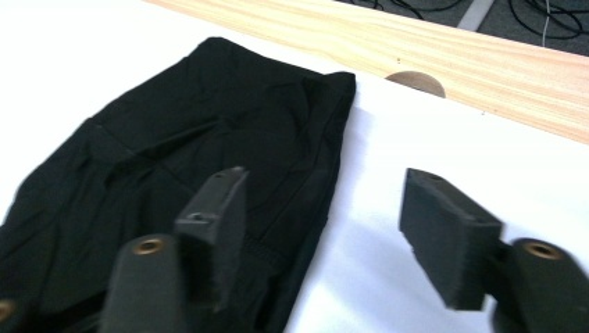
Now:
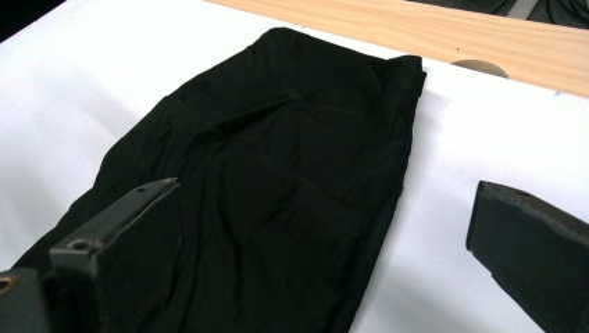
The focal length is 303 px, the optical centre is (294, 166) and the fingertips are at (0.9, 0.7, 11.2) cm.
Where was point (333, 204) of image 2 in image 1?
[250, 242]
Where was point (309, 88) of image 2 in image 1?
[240, 106]
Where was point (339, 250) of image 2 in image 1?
[256, 290]
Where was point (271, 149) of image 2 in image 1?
[195, 178]
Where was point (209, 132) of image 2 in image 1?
[129, 161]
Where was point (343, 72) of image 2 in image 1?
[275, 91]
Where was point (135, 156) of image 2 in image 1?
[52, 187]
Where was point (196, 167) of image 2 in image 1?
[117, 198]
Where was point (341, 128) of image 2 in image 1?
[267, 154]
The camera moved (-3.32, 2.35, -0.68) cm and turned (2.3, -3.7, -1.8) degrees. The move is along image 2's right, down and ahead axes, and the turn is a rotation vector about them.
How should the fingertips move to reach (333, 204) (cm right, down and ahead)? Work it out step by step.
Match in image 1: (250, 242)
Lens distortion: small
Without the rotation = (250, 242) rotated by (-2.3, 3.7, 1.8) degrees = (267, 253)
Parallax in x = 267 − 333 = -66 px
Pixels from centre = 267 − 294 = -27 px
Depth = (focal length × move right − pixels from centre × move ahead) / parallax = (303 × (-3.32) − (-27) × (-0.68)) / (-66) = (-1005.96 − 18.36) / (-66) = -1024.32 / (-66) = 15.5 cm
Right of the camera = (x − centre x) × depth / focal length = (333 − 294) × 15.5 / 303 = 2.0 cm
Down from the camera = (y − centre y) × depth / focal length = (204 − 166) × 15.5 / 303 = 1.9 cm
From the fingertips = (right, down, depth) − fingertips = (2.0, 1.9, 15.5) − (0.9, 0.7, 11.2) = (1.1, 1.2, 4.3) cm
Between the fingers? no
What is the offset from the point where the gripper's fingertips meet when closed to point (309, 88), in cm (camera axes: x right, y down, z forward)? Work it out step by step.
Match in image 1: (240, 106)
Lens distortion: small
Without the rotation = (240, 106) rotated by (-2.3, 3.7, 1.8) degrees = (262, 118)
Parallax in x = 262 − 309 = -47 px
Pixels from centre = 262 − 294 = -32 px
Depth = (focal length × move right − pixels from centre × move ahead) / parallax = (303 × (-3.32) − (-32) × (-0.68)) / (-47) = (-1005.96 − 21.76) / (-47) = -1027.72 / (-47) = 21.9 cm
Right of the camera = (x − centre x) × depth / focal length = (309 − 294) × 21.9 / 303 = 1.1 cm
Down from the camera = (y − centre y) × depth / focal length = (88 − 166) × 21.9 / 303 = -5.6 cm
From the fingertips = (right, down, depth) − fingertips = (1.1, -5.6, 21.9) − (0.9, 0.7, 11.2) = (0.2, -6.3, 10.7) cm
Between the fingers? no
